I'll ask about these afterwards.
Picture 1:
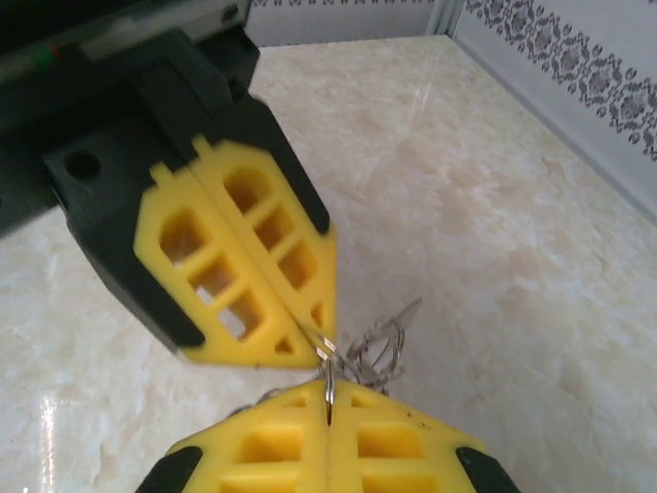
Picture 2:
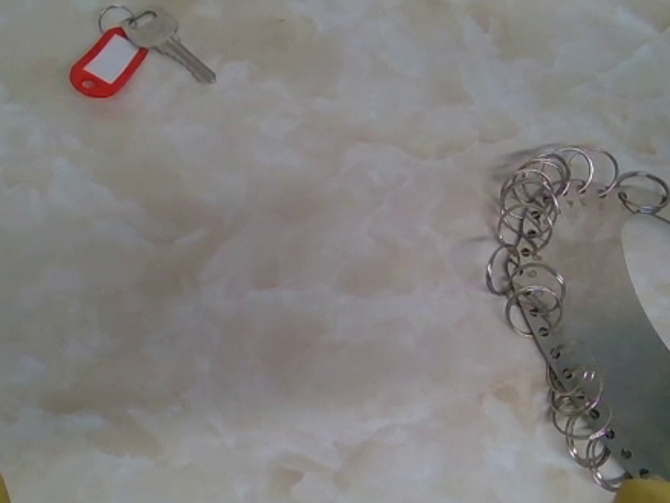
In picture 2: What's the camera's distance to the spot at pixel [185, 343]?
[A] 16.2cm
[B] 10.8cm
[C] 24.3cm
C
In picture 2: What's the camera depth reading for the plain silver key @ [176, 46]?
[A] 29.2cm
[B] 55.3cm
A
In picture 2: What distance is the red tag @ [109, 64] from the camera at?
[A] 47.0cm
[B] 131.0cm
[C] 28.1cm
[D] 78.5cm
C
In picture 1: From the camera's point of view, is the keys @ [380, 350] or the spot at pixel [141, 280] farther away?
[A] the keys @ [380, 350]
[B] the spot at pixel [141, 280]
A
